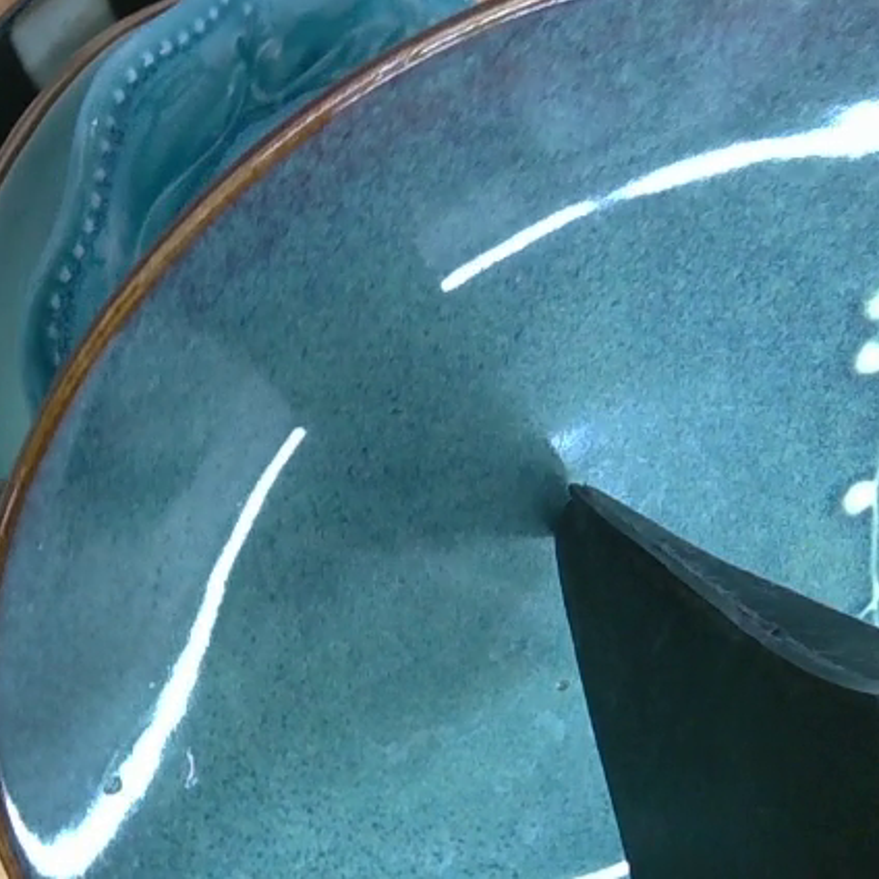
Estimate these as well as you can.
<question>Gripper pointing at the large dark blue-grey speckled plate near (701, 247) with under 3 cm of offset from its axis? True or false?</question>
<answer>false</answer>
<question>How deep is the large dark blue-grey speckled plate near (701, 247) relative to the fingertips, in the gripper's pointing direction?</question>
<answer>1.6 cm</answer>
